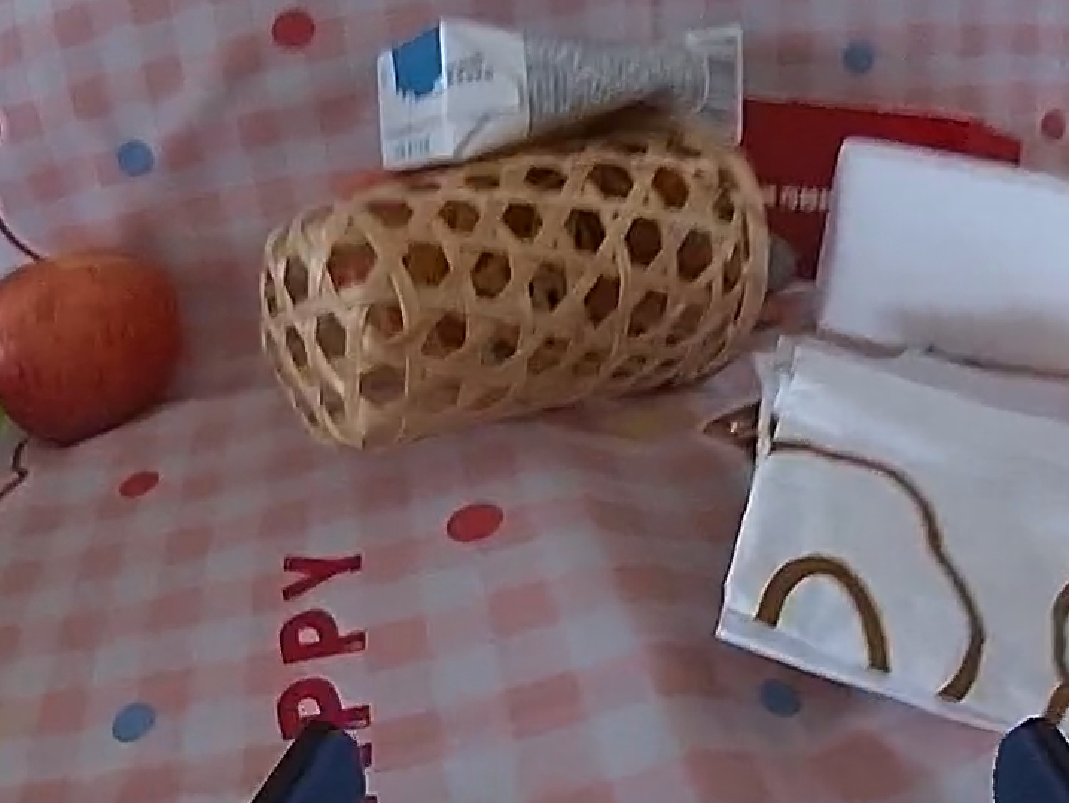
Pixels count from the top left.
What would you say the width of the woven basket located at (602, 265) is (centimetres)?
7.1 cm
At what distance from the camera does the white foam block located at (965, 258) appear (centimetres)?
29.6 cm
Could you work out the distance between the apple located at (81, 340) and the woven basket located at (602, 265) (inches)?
7.4 in
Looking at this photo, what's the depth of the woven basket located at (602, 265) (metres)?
0.235 m
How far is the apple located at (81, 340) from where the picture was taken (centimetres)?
26.5 cm
